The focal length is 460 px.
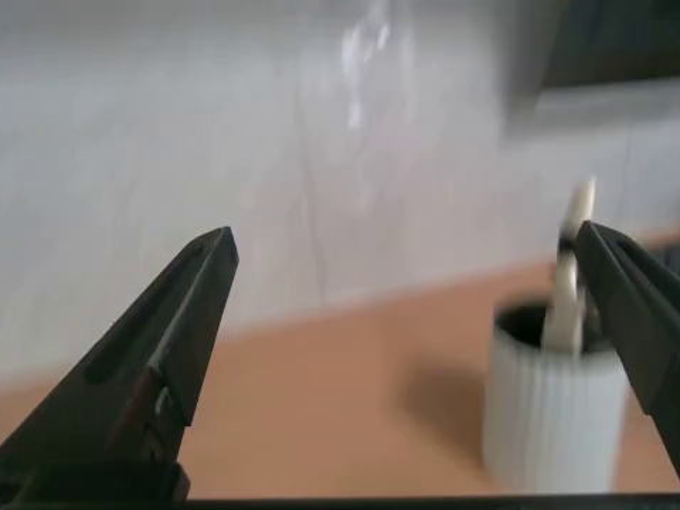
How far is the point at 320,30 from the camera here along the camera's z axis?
78.0 cm

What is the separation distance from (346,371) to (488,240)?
0.516m

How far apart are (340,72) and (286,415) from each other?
1.876 feet

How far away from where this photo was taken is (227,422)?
25.11 inches

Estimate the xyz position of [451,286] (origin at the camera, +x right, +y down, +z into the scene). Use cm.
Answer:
(23.9, 6.8, 98.0)

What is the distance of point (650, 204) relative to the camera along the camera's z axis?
1.108 meters

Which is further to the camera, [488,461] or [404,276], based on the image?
[404,276]

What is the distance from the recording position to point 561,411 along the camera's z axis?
0.459 m

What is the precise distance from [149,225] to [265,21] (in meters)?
0.393

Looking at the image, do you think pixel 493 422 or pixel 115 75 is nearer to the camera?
pixel 493 422

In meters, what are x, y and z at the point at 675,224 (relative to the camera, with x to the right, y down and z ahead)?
(0.898, -0.082, 1.173)

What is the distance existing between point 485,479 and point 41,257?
76.2 cm

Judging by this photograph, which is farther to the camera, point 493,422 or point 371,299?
point 371,299

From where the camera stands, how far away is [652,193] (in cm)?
108.4

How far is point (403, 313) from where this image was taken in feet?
2.896

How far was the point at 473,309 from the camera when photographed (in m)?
0.880

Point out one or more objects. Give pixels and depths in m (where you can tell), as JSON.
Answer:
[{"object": "holder", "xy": [554, 404], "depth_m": 0.458}, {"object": "handle", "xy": [573, 276]}]

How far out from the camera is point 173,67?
746 millimetres
